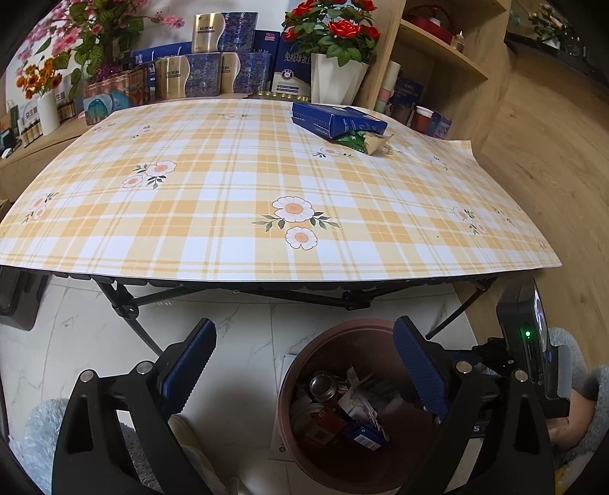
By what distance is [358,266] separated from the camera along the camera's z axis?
0.186 metres

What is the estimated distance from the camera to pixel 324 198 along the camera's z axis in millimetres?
241

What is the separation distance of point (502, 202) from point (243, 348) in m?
0.792

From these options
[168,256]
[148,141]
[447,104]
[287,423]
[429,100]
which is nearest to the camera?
[168,256]

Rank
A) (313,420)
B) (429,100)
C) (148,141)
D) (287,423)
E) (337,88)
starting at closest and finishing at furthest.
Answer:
(287,423), (148,141), (313,420), (337,88), (429,100)

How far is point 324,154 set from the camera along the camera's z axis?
12.61 inches

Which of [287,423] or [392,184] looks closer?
[287,423]

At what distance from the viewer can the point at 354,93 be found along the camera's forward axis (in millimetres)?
586

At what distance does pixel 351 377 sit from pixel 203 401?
1.259 ft

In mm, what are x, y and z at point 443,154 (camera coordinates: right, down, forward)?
(392, -276, 530)

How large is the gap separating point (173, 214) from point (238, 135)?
0.654 ft

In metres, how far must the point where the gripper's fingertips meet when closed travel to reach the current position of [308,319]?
0.583

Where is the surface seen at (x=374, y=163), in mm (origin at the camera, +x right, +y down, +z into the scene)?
(111, -140, 337)

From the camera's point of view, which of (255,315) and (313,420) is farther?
(255,315)

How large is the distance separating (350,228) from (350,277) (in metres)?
0.058

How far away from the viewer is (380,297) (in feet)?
2.582

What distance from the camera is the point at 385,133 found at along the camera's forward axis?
1.638ft

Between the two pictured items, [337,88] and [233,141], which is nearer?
[233,141]

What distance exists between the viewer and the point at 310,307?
71.7 centimetres

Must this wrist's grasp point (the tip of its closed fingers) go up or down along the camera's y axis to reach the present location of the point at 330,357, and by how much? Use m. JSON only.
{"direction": "down", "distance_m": 0.144}

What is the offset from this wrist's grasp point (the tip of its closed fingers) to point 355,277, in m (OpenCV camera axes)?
(0.040, -0.016, 0.047)

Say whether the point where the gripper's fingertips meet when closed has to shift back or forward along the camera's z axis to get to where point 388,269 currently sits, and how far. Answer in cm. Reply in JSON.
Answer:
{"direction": "forward", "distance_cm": 5.9}

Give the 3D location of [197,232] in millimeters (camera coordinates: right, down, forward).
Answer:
(-86, -17, 178)

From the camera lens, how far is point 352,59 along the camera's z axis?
0.468m

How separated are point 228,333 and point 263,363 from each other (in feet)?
0.432

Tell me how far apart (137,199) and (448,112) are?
3.503 feet

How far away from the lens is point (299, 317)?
68.9 cm
